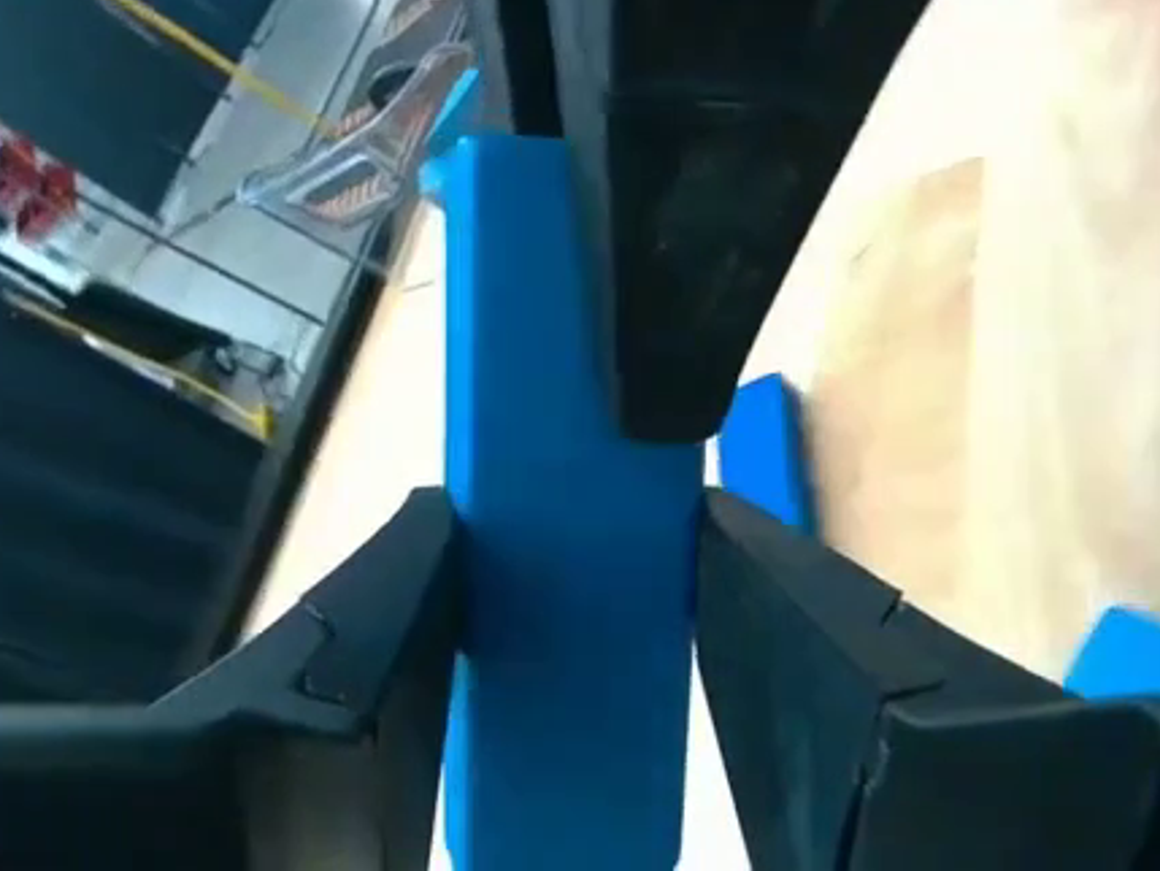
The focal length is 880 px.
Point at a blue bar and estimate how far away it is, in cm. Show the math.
Location: (577, 501)
Endpoints: (456, 503), (700, 502)
Span in pixels = √((700 − 456)² + (503 − 502)²) = 244 px
Real span ≈ 2.8 cm
Depth = focal length × real span / span in pixels = 880 × 2.8 / 244 = 10.1 cm
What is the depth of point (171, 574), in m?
1.49
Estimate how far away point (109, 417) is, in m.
1.47
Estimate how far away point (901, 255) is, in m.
0.28
